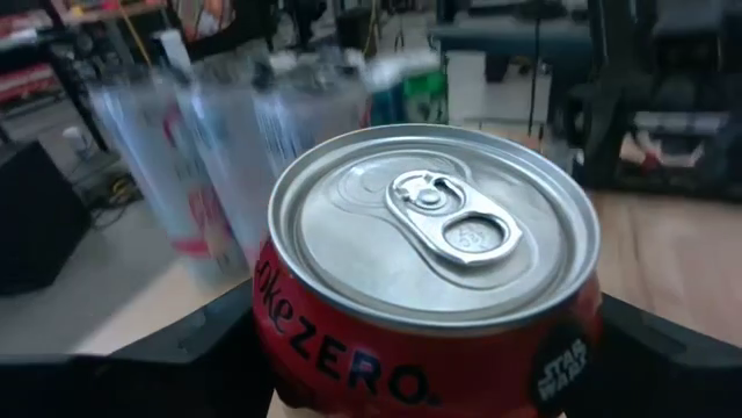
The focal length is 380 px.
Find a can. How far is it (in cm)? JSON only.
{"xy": [426, 282], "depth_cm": 5.6}
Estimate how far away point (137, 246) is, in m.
2.074
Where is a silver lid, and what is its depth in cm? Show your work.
Pixel: (434, 225)
Edges: (269, 221), (599, 235)
Size in pixels = √((599 − 269)² + (235 − 221)²) = 330 px
True size ≈ 5.8 cm
Distance from the camera = focal length × true size / size in pixels = 380 × 5.8 / 330 = 6.7 cm
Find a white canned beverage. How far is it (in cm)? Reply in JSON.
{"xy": [135, 105], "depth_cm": 21.4}
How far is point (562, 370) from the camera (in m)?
0.060
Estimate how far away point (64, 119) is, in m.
3.661
